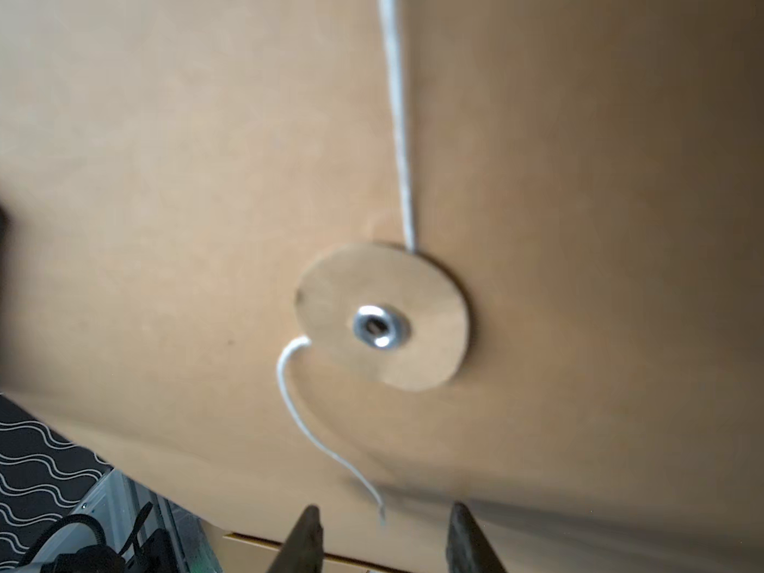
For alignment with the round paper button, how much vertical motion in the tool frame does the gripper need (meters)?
up 0.062
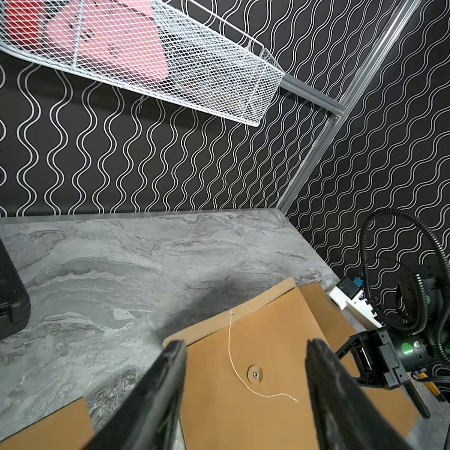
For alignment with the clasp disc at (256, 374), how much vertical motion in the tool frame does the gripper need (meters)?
down 0.295
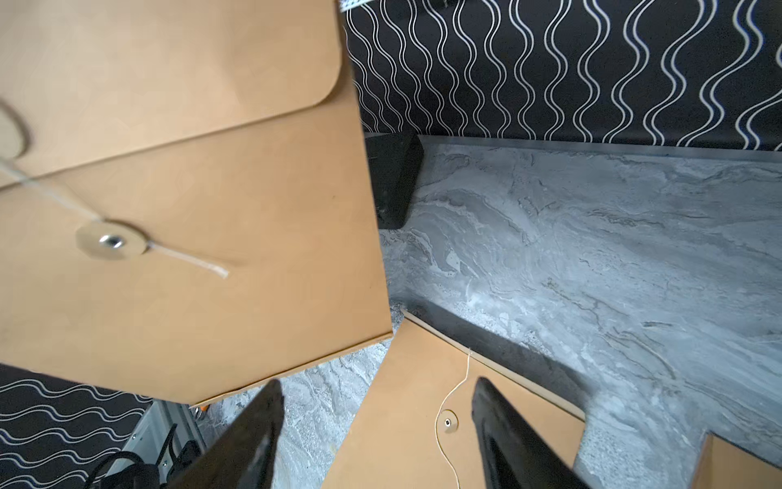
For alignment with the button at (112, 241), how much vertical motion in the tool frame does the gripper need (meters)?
up 0.027
